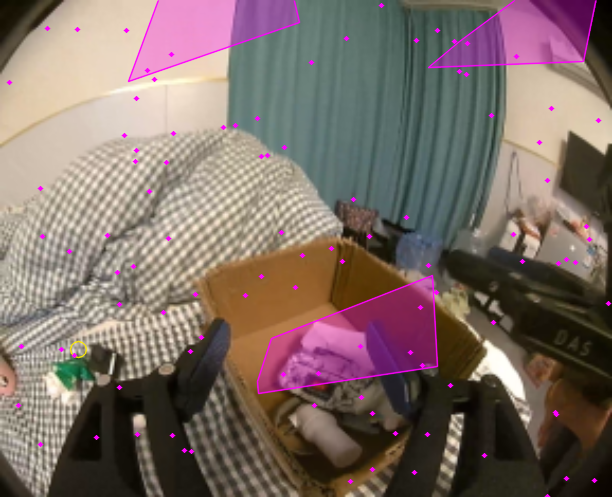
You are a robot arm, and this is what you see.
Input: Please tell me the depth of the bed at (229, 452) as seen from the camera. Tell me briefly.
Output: About 215mm from the camera.
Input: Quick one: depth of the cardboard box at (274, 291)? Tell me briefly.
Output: Roughly 350mm from the viewpoint.
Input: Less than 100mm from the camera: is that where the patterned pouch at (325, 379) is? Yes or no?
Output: no
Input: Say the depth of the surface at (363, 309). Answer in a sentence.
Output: The camera is 362mm from the surface at (363, 309).
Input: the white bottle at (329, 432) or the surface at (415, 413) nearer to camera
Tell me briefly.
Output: Going with the surface at (415, 413).
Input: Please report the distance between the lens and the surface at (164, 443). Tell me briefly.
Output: 44mm, roughly.
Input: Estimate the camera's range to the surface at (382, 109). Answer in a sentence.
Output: The camera is 1567mm from the surface at (382, 109).
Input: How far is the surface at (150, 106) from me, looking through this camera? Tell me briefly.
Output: 790mm, roughly.
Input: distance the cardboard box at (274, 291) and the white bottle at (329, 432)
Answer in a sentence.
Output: They're about 214mm apart.
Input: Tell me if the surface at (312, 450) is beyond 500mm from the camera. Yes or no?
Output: no
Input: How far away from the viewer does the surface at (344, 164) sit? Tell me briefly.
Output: About 1722mm from the camera.
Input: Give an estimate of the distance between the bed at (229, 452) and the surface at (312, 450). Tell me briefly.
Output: Somewhere around 105mm.
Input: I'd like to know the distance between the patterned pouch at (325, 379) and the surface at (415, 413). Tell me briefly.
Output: ~208mm
